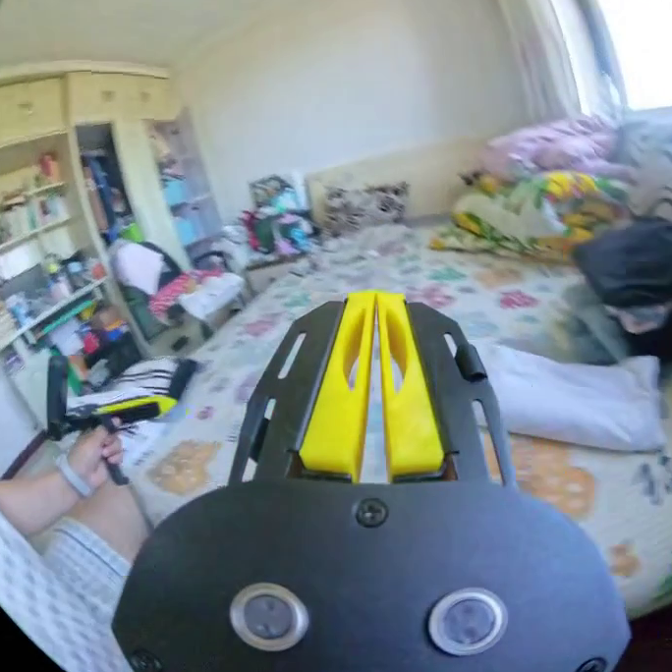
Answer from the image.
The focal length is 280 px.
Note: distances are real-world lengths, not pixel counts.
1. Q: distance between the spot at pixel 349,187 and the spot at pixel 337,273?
38.9 inches.
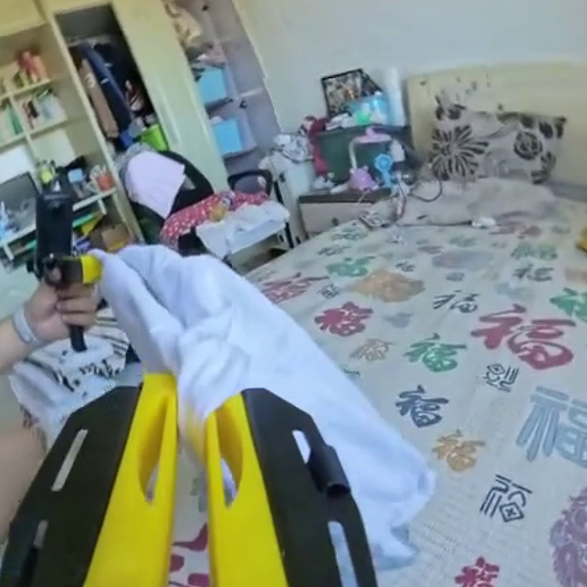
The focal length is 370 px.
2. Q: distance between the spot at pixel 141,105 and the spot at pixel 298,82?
43.2 inches.
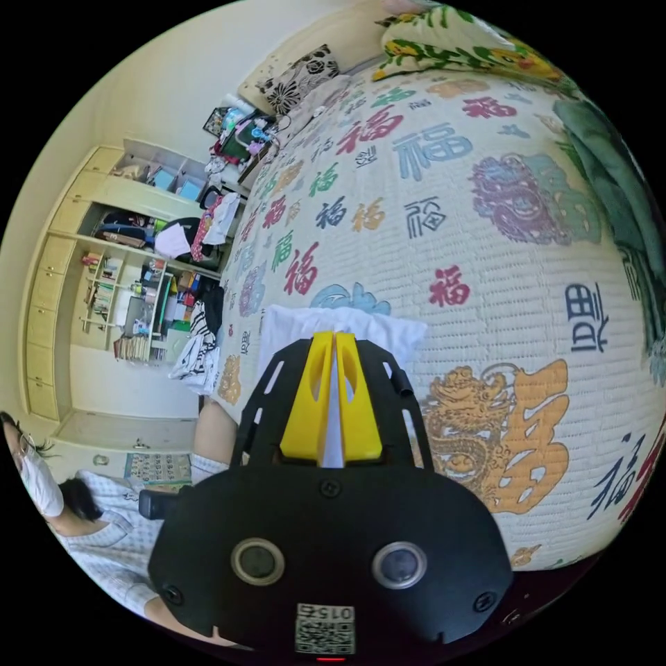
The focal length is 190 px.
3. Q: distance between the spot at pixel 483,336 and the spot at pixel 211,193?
76.8 inches.
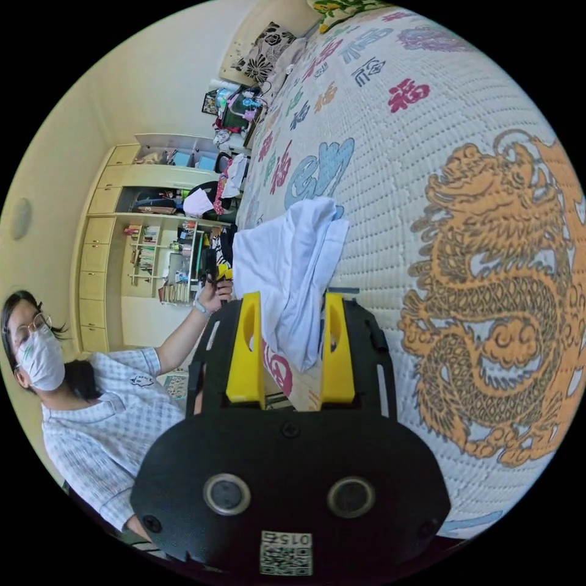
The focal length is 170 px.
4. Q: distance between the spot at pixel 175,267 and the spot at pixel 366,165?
109.0 inches.
